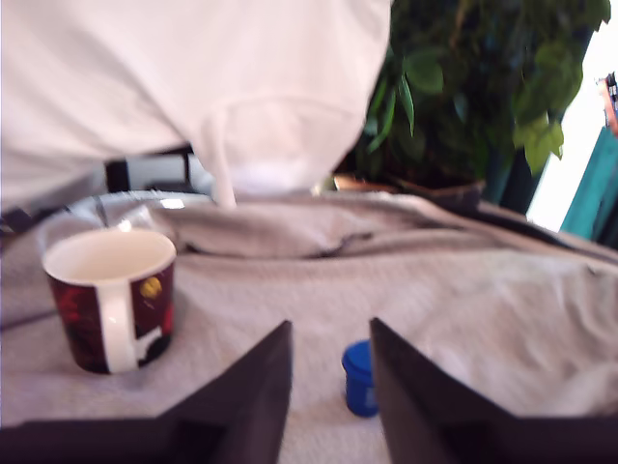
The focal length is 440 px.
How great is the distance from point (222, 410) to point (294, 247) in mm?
372

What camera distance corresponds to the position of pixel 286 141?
18.72 inches

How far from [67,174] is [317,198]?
26.3 cm

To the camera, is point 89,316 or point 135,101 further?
point 135,101

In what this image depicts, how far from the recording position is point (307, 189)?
538mm

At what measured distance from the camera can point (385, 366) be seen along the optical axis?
0.345 feet

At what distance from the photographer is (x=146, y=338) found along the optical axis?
309 millimetres

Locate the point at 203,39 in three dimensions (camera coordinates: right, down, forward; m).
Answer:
(-0.101, -0.177, 0.406)

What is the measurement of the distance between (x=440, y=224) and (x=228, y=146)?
25.6cm

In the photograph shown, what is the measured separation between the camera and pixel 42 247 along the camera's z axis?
393mm

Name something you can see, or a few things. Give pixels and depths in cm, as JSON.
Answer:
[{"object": "capsule", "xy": [359, 380], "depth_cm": 26.9}, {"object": "cup", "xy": [111, 301], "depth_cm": 28.2}]

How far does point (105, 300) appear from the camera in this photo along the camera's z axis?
0.919ft

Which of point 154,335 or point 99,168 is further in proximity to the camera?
point 99,168

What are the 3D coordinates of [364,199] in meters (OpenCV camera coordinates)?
(0.063, -0.037, 0.528)

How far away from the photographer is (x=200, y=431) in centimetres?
6.4

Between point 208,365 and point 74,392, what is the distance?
8.6cm

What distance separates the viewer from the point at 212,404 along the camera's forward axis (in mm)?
84
